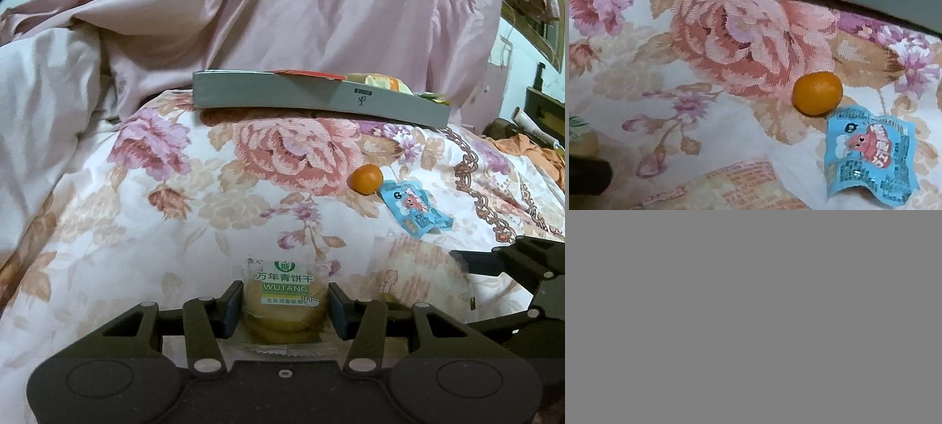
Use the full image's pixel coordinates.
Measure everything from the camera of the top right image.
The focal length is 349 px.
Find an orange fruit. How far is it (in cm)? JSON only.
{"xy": [816, 93], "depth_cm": 23.7}
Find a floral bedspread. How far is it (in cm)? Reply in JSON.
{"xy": [725, 48], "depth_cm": 28.4}
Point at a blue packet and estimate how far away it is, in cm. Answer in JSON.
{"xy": [870, 158], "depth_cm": 20.3}
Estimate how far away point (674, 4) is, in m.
0.296
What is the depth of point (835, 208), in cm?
18.8
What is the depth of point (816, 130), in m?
0.237
